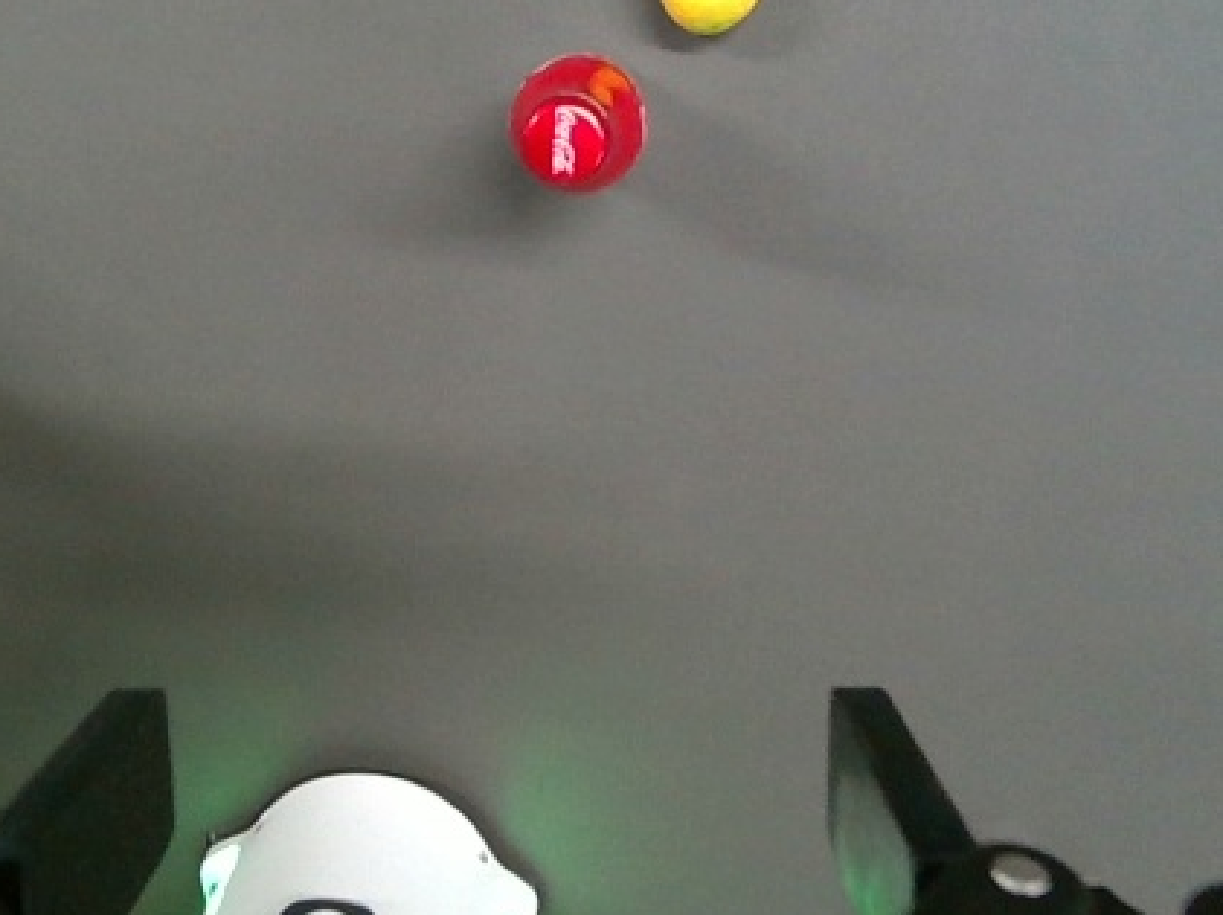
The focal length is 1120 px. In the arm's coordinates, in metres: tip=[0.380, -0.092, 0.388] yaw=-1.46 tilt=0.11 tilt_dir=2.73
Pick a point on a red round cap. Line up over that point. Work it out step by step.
Red round cap: at (576, 126)
Spot straight below the gripper: (584, 256)
Error right in the image: about 0.005 m
Error up in the image: about 0.070 m
Image right, in the arm's axes = (cos(yaw), sin(yaw)) = (cos(-1.46), sin(-1.46)) = (0.111, -0.994)
Image up, in the arm's axes = (-sin(yaw), cos(yaw)) = (0.994, 0.111)
Move = error right * image right + error up * image up = 0.005 * (0.111, -0.994) + 0.070 * (0.994, 0.111) = (0.070, 0.003) m
New position = tip + move = (0.380, -0.092) + (0.070, 0.003) = (0.450, -0.089) m
Length of the move = sqrt(0.070^2 + 0.003^2) = 0.070 m
Lined up to begin with (within 0.02 m)? 0.070 >= 0.02, so no
